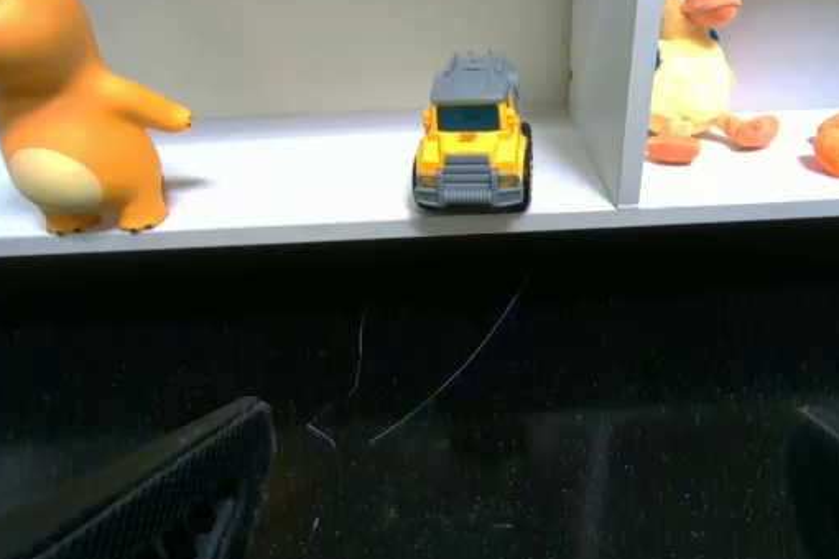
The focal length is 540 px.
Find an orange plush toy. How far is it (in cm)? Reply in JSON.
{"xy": [73, 115], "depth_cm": 25.3}
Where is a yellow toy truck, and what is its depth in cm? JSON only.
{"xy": [471, 170], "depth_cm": 26.6}
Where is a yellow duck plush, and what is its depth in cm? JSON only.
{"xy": [695, 79], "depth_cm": 34.0}
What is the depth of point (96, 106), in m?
0.259
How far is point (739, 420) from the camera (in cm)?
29.9
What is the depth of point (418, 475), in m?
0.271
